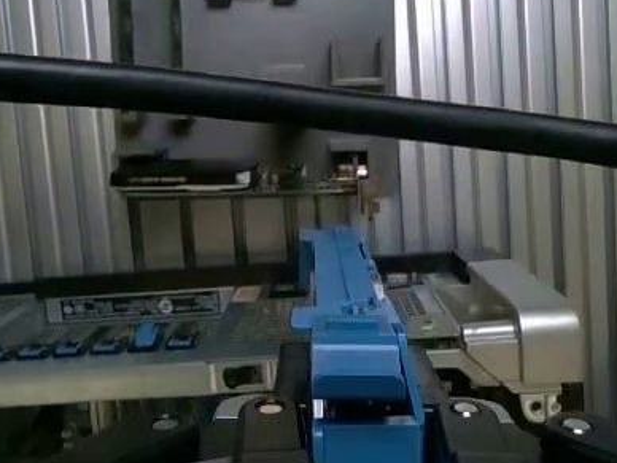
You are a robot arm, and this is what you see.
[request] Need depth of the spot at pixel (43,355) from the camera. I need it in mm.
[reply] 336 millimetres
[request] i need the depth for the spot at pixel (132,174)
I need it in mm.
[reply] 398 millimetres
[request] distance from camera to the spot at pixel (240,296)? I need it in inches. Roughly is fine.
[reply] 17 inches
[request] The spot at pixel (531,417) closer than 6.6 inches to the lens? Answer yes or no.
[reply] no
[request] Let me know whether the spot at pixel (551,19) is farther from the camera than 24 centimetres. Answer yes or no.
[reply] yes
